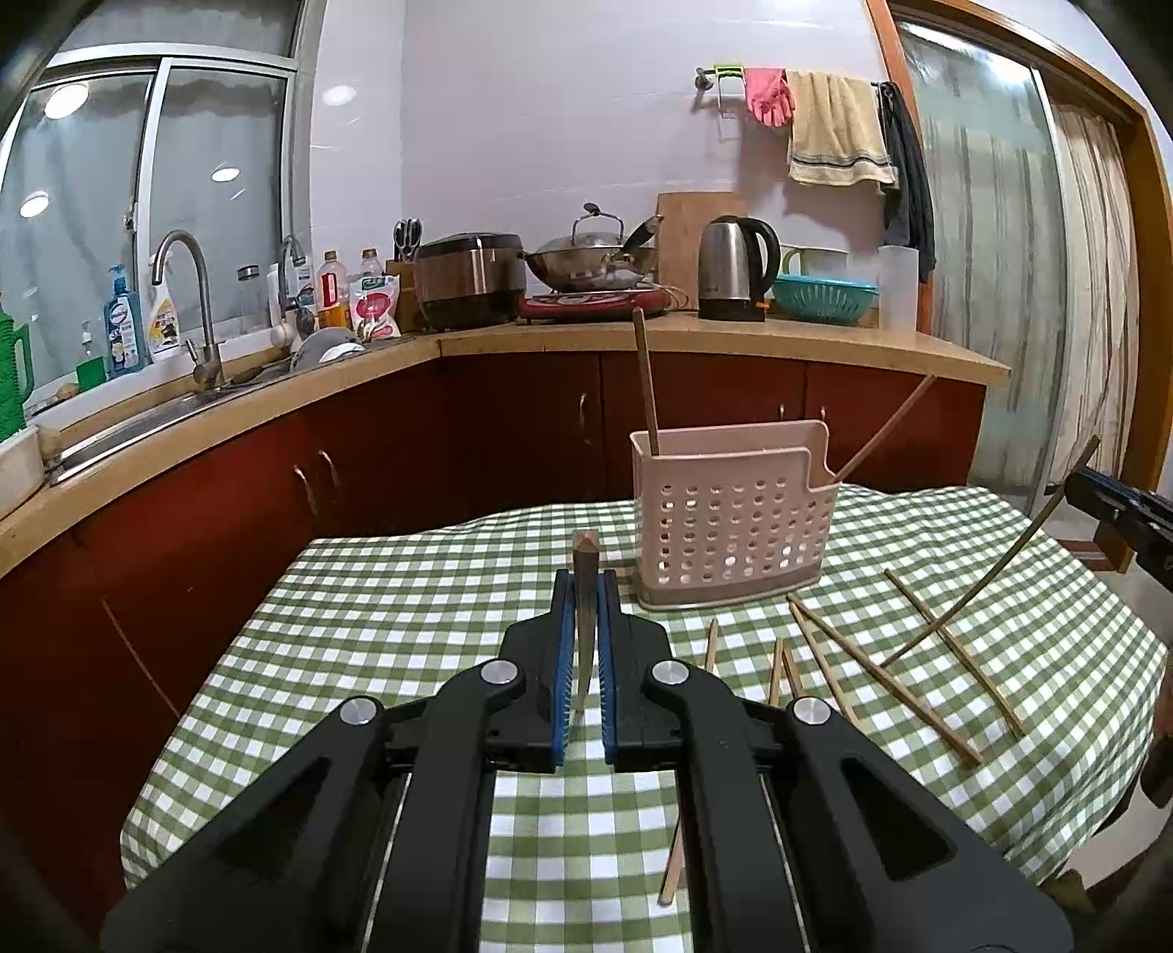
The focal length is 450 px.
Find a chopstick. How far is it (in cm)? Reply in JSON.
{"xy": [844, 643], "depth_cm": 30.6}
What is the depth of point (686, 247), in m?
1.119
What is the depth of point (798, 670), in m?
0.288
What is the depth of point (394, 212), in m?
1.348
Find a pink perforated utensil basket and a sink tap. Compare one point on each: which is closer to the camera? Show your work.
Pink perforated utensil basket: at (734, 504), depth: about 34.1 cm
Sink tap: at (210, 372), depth: about 72.8 cm
Comparison: 34.1 < 72.8
Closer: pink perforated utensil basket
